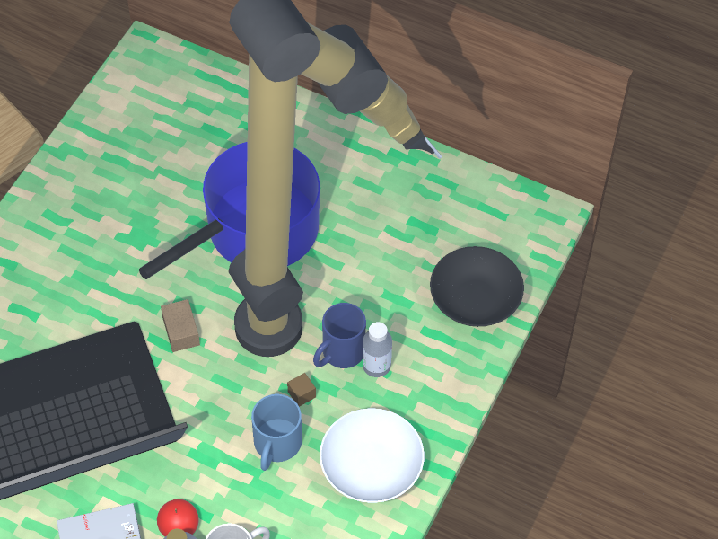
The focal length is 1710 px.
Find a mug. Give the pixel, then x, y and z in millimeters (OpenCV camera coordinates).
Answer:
(342, 336), at (-28, 113, 2901)

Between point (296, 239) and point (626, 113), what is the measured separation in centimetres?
140.5

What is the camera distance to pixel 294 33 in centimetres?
223.6

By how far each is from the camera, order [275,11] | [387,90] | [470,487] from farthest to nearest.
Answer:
[470,487] > [387,90] > [275,11]

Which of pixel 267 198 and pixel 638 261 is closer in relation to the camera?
pixel 267 198

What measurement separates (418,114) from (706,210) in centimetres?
109.6

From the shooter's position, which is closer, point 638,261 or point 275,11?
point 275,11

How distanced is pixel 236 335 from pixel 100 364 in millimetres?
232

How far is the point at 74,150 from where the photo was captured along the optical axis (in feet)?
10.196

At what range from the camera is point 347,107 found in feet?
8.088

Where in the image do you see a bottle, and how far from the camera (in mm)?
(377, 350), 2793 mm

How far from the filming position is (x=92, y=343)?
287.9 centimetres

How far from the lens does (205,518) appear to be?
8.938ft

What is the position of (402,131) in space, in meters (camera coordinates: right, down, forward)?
(0.065, -0.206, 2.566)

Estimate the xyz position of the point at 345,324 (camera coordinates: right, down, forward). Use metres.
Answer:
(-0.023, 0.093, 2.886)

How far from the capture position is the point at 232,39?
3.176 m

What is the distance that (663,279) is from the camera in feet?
12.552

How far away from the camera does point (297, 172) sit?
3021 mm

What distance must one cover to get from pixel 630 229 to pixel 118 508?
5.410ft
